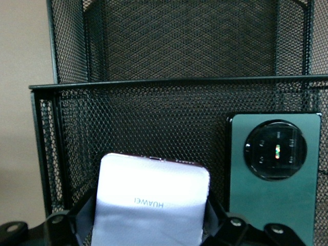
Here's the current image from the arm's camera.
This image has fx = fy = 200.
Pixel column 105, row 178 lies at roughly 12.7 centimetres from the camera.
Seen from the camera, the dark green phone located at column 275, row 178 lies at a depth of 14.8 centimetres.
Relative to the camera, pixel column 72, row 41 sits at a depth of 17.8 centimetres.
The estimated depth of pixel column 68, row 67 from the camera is 17.0 centimetres.
